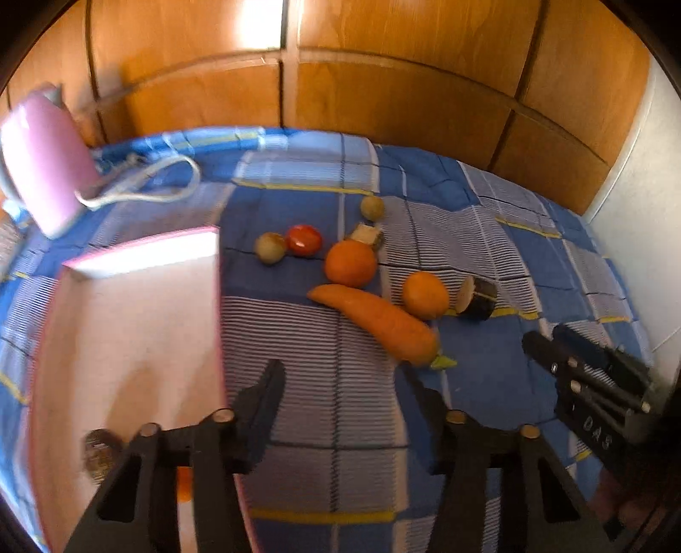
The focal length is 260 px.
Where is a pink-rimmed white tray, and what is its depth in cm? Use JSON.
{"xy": [128, 323], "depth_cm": 16.3}
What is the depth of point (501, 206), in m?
0.322
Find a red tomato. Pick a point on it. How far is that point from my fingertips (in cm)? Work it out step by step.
Where the fingertips would meet: pixel (337, 364), depth: about 13.1 cm
Red tomato: pixel (303, 239), depth: about 21.7 cm
Ahead = object depth - fingertip depth = 21.7 - 13.1 = 8.6 cm
Right of the fingertips: about -2.9 cm
Down from the fingertips: about -8.3 cm
Total distance = sqrt(ahead^2 + right^2 + down^2) = sqrt(8.6^2 + (-2.9)^2 + (-8.3)^2) = 12.3 cm
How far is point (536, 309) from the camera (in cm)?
21.5
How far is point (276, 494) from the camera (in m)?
0.118
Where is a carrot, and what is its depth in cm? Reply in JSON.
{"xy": [379, 323], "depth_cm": 17.7}
